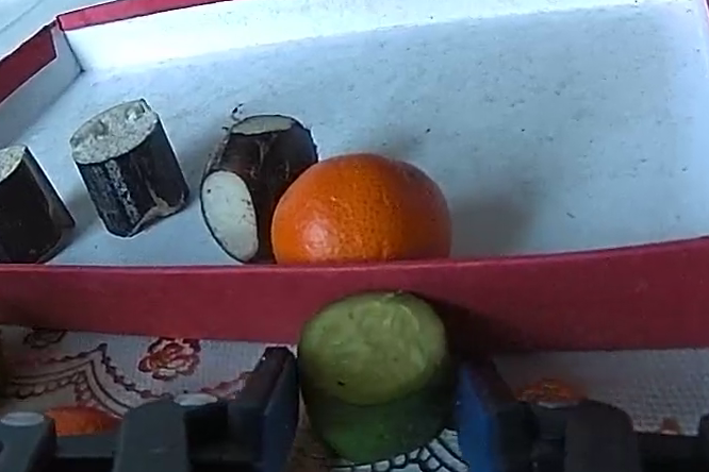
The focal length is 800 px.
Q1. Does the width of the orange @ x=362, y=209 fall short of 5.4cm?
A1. Yes.

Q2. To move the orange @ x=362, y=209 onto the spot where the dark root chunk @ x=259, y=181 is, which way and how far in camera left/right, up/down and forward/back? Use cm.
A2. 2.8 to the left; 0.6 up; 2.8 forward

